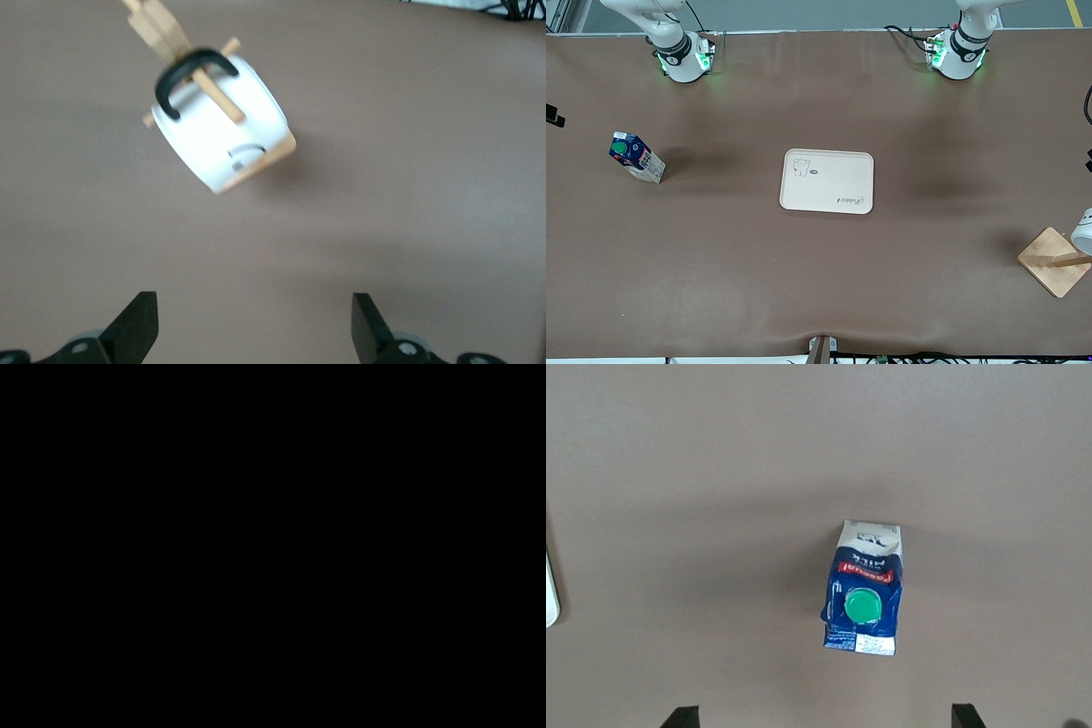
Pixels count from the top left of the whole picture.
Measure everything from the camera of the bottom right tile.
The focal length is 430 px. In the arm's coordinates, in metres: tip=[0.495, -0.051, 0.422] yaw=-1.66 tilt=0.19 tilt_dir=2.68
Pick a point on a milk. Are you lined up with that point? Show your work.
Milk: pixel (865, 589)
Spot straight below the gripper: (864, 510)
Offset right in the picture ≈ 0.007 m
Offset up in the picture ≈ -0.037 m
Picture right, in the arm's axes = (cos(yaw), sin(yaw)) = (cos(-1.66), sin(-1.66)) = (-0.089, -0.996)
Picture up, in the arm's axes = (-sin(yaw), cos(yaw)) = (0.996, -0.089)
Move = offset right · picture right + offset up · picture up = 0.007 · (-0.089, -0.996) + (-0.037) · (0.996, -0.089) = (-0.037, -0.004) m
New position = tip + move = (0.495, -0.051) + (-0.037, -0.004) = (0.458, -0.055) m
Distance to move = √((-0.037)² + (-0.004)²) = 0.037 m
Lined up (within 0.02 m)? 0.037 ≥ 0.02, so no
